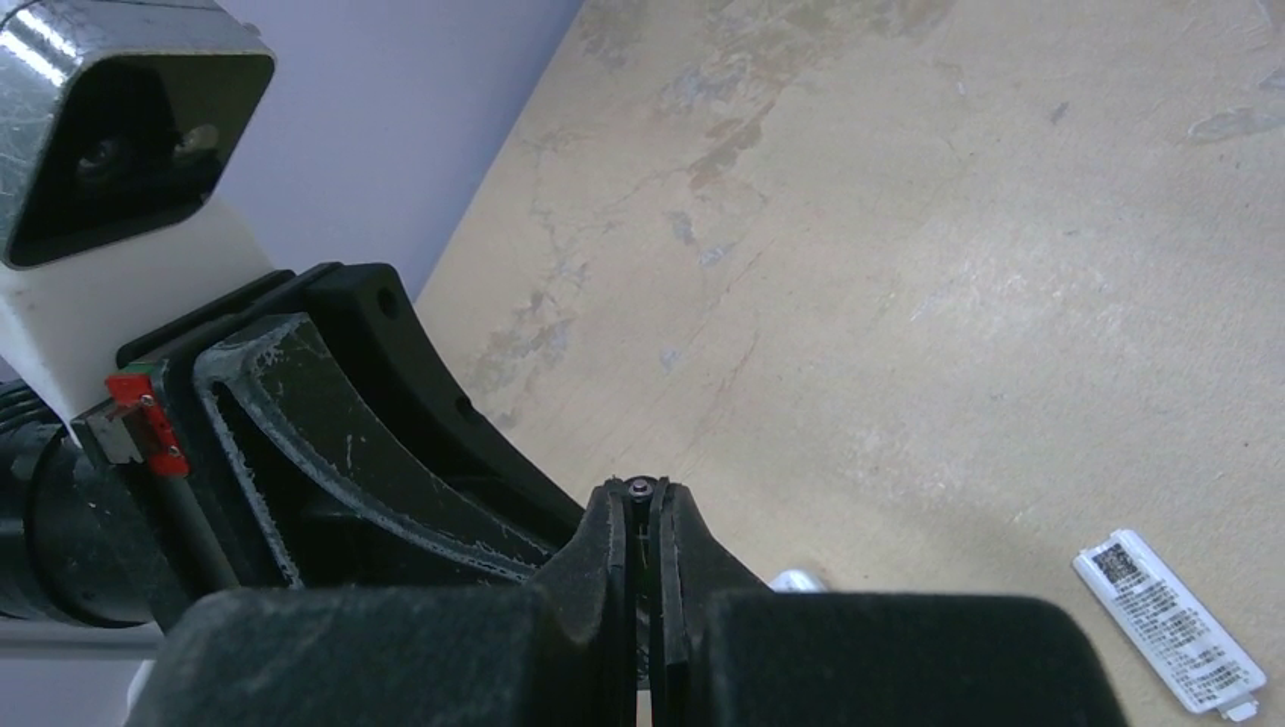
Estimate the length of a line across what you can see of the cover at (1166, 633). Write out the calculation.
Physical span ≈ 2.5 cm
Edge pixels: (1143, 655), (1200, 603)
Span in pixels = √((1200 − 1143)² + (655 − 603)²) = 77 px
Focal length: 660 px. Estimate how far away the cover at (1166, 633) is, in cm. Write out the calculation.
Depth = focal length × physical span ÷ span in pixels = 660 × 2.5 ÷ 77 = 21.4 cm
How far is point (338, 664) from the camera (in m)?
0.031
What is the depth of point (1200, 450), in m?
0.228
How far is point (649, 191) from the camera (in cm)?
46.9
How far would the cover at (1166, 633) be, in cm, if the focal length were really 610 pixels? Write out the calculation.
Depth = focal length × physical span ÷ span in pixels = 610 × 2.5 ÷ 77 = 19.8 cm
